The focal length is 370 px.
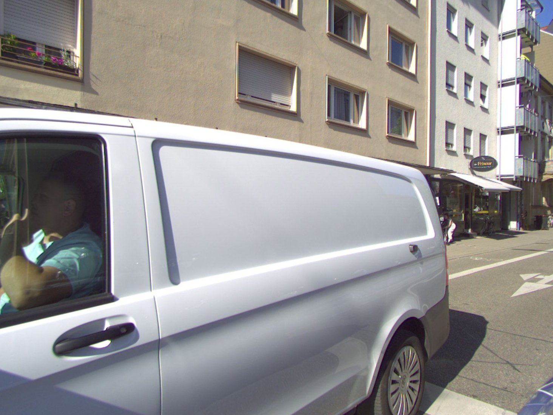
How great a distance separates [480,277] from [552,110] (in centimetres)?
3158

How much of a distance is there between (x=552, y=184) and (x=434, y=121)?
21407mm

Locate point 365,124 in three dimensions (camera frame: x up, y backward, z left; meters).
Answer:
(2.88, -13.84, -3.17)

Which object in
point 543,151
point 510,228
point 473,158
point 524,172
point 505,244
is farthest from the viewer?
point 543,151

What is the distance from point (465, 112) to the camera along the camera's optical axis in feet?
65.6

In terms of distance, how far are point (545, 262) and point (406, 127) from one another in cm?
766

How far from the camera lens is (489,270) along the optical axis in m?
9.65

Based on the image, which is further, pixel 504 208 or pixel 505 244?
pixel 504 208

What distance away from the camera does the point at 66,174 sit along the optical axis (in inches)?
51.4

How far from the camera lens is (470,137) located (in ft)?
67.7

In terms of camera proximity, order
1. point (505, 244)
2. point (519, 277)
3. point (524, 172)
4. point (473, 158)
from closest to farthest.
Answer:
1. point (519, 277)
2. point (505, 244)
3. point (473, 158)
4. point (524, 172)

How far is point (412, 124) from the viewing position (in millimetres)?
16468

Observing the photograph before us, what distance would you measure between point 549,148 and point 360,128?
1029 inches

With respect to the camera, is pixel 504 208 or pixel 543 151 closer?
pixel 504 208

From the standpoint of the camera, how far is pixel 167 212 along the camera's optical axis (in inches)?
66.3

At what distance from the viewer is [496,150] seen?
23236 mm

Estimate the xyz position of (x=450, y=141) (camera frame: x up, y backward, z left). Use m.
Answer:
(3.25, -19.69, -8.71)

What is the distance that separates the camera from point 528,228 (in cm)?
2688

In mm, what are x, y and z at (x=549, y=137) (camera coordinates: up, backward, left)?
(5406, -31632, -21603)

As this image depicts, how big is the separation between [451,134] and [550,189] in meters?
18.5

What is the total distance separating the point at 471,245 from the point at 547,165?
19383mm

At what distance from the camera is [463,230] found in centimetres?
1975

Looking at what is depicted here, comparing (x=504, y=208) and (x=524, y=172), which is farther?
(x=504, y=208)
